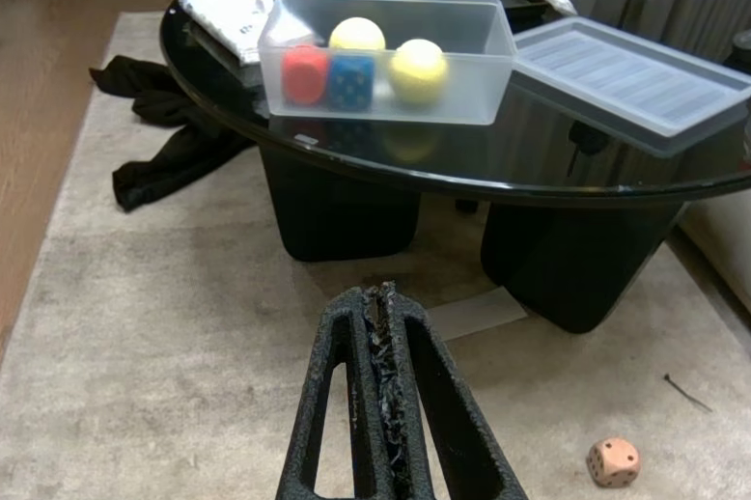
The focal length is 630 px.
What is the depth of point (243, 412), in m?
0.905
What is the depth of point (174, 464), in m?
0.843
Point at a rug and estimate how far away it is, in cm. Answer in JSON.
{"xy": [176, 448], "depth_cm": 86.1}
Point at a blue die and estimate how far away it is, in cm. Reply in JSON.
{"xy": [351, 79], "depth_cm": 62.7}
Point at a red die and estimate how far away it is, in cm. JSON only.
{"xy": [304, 73], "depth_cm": 62.9}
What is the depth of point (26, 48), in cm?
187.0
